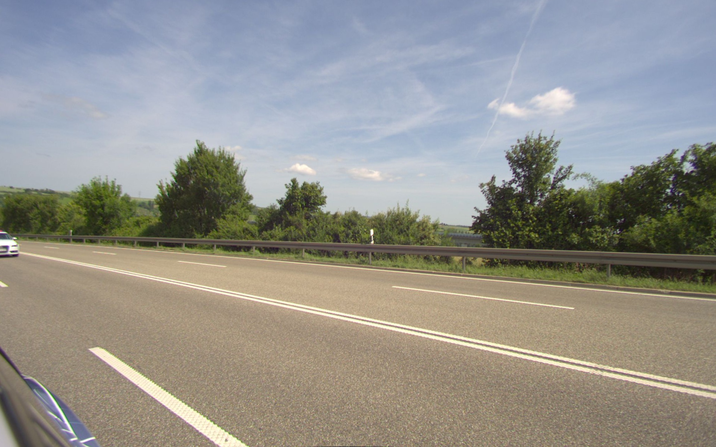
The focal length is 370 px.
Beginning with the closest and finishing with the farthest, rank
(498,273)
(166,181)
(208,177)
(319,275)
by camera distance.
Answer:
(498,273), (319,275), (208,177), (166,181)

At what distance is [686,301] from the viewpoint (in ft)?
25.2

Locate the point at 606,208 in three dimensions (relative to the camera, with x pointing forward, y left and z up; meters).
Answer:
(12.09, -8.26, 0.45)

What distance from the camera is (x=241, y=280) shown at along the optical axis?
10889 millimetres

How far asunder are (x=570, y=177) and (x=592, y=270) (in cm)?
370

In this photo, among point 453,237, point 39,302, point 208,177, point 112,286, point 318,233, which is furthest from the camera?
point 208,177

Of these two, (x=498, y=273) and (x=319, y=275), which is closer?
(x=498, y=273)

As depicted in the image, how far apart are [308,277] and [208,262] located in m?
7.97

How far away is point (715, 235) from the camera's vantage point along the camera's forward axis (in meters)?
10.2

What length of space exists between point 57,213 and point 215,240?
40.9 metres

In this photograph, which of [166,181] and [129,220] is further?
[129,220]

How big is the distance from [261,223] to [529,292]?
1890 centimetres

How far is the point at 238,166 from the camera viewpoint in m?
30.1

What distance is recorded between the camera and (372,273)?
1273 centimetres

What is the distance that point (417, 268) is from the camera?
13.2 metres

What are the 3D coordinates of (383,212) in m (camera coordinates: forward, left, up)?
(18.72, -1.54, 0.50)

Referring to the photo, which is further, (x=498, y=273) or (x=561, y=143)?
(x=561, y=143)

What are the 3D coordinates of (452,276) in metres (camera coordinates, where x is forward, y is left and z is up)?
(11.65, -3.15, -1.67)

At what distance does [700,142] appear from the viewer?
36.9 feet

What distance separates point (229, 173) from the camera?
29.6 meters

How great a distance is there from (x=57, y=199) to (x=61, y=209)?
3.84m

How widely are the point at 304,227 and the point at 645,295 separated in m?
15.9

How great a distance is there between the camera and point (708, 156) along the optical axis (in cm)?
1077
